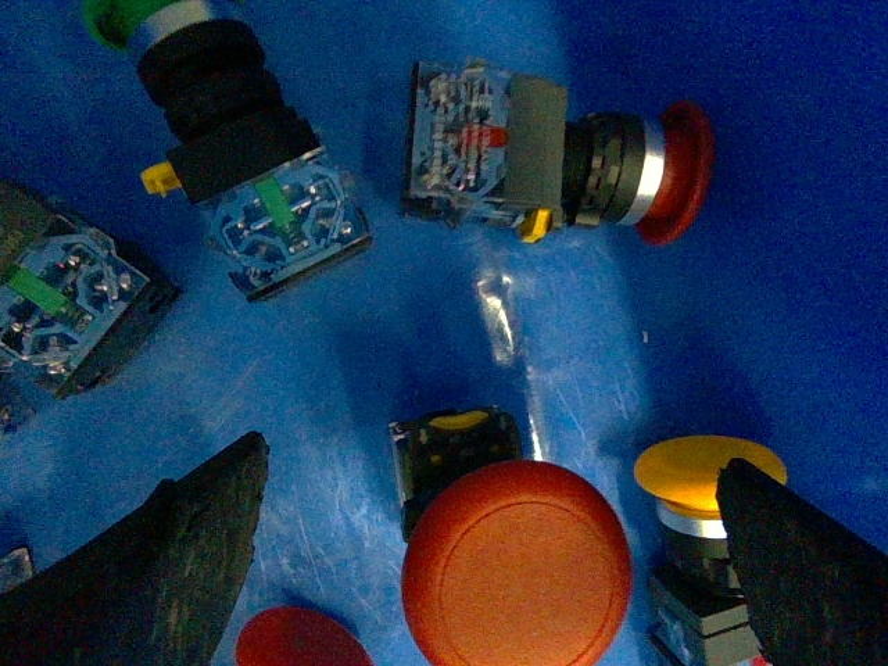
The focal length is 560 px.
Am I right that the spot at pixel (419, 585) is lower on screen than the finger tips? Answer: Yes.
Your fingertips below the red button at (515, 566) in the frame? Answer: No.
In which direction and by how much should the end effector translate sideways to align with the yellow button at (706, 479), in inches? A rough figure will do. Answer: Right: 2 inches.
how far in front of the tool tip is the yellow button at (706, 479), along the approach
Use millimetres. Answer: Roughly 27 millimetres.
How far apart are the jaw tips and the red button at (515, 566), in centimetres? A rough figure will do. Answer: Roughly 2 centimetres.
